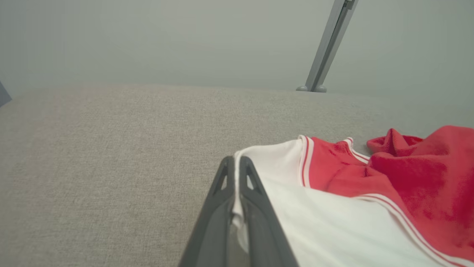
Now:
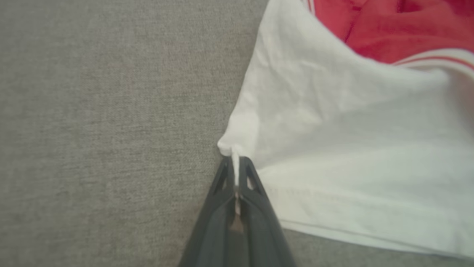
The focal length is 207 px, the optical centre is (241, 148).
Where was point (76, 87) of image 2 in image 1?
[166, 216]
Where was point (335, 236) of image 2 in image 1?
out of view
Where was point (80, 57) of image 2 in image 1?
[169, 195]
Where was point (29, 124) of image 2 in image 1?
[138, 240]
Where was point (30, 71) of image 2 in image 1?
[138, 202]
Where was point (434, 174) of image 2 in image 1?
out of view
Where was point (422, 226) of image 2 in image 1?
out of view
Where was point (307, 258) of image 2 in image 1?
out of view
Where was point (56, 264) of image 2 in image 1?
out of view
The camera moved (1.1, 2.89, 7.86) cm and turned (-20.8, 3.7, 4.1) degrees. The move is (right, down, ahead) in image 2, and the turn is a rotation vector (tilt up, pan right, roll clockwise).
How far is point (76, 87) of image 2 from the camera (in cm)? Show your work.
In image 1: (166, 216)
Lens distortion: small
Corrected for the turn = (166, 216) rotated by (20.8, -3.7, -4.1) degrees = (157, 145)
Shift in x = 157 - 76 = 81 px
Pixels from centre = 157 - 241 = -84 px
Depth = (focal length · move right - pixels from centre · move ahead) / shift = (207 · 1.1 - (-84) · 7.86) / 81 = (227.7 - (-660.24)) / 81 = 887.94 / 81 = 11.0 cm
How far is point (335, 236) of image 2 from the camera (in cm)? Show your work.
In image 1: out of view, so can't triangulate
Depth by eye ≈ 9.2 cm
